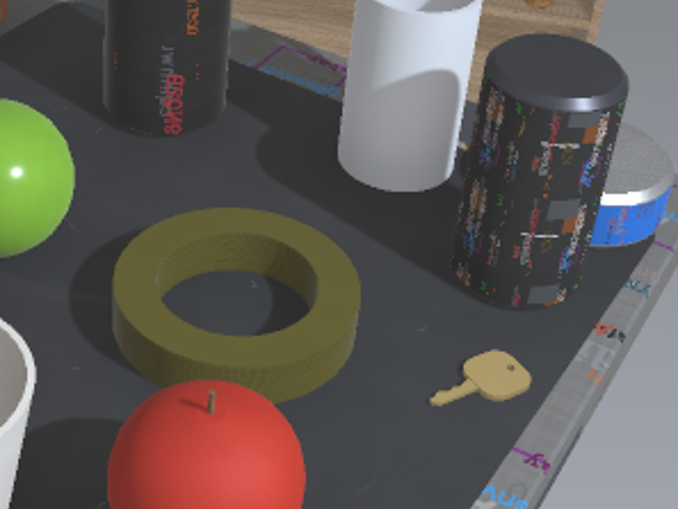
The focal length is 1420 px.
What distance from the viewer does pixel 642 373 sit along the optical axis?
196.1 centimetres

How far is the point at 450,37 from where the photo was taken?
28.17 inches

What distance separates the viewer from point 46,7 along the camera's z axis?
89.1 cm

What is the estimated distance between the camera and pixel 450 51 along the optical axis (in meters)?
0.72

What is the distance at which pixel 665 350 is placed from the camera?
78.89 inches

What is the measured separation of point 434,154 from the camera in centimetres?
76.1

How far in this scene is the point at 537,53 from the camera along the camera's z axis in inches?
25.83

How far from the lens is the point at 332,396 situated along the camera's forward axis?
0.64 m
